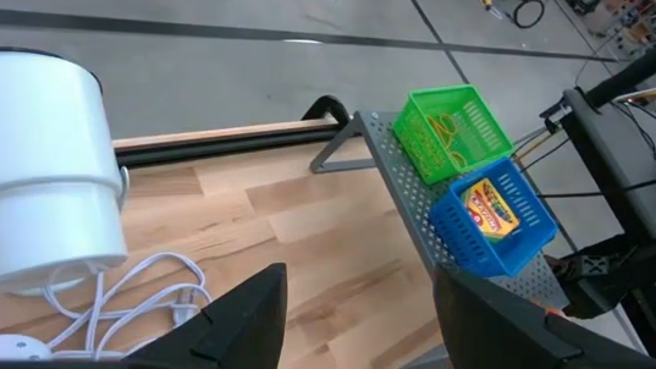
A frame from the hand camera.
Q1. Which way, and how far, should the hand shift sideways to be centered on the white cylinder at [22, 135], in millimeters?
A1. 209 mm left.

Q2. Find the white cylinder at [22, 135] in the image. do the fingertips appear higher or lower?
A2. Lower.

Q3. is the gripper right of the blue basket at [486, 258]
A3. No.

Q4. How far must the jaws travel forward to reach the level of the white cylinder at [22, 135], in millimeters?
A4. 157 mm.

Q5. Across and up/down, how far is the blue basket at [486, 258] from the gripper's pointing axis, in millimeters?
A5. 155 mm right / 135 mm down.

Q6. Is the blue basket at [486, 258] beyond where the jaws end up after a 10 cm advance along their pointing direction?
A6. Yes.

